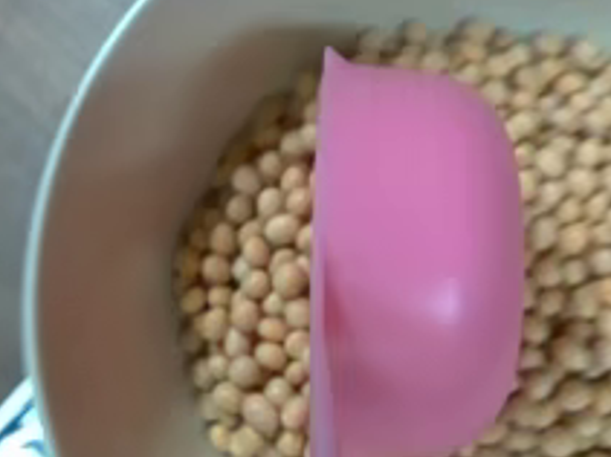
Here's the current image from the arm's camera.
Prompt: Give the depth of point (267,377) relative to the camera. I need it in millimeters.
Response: 196 millimeters

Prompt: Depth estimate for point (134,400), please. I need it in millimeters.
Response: 181 millimeters

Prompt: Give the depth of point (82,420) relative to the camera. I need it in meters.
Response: 0.167 meters

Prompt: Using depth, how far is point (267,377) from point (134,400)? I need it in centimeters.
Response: 2.9 centimeters

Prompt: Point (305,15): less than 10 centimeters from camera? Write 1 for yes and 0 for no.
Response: 0

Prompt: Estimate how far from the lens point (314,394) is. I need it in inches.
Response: 4.2 inches

